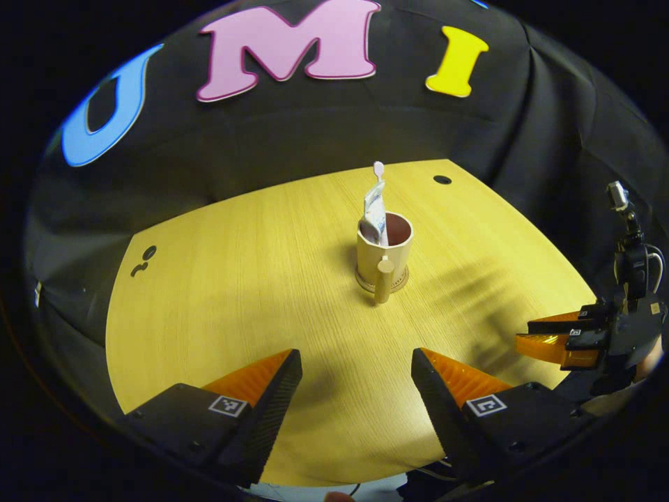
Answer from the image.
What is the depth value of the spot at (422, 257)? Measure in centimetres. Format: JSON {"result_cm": 38.9}
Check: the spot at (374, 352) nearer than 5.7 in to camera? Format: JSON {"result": false}
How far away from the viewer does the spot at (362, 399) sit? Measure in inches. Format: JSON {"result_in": 8.9}
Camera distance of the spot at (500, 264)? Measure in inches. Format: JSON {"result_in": 13.9}
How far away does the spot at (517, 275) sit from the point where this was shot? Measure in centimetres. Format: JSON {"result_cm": 32.8}
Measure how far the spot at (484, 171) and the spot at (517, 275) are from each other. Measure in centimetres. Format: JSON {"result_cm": 58.9}
